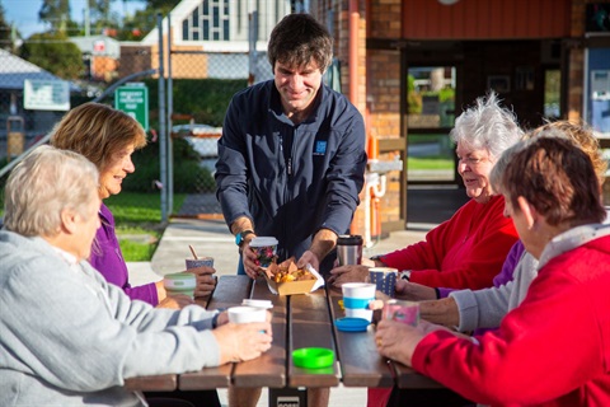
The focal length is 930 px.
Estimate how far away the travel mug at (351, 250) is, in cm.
380.3
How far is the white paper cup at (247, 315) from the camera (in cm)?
285.2
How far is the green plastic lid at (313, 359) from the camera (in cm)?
263.7
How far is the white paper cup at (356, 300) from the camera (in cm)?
314.5
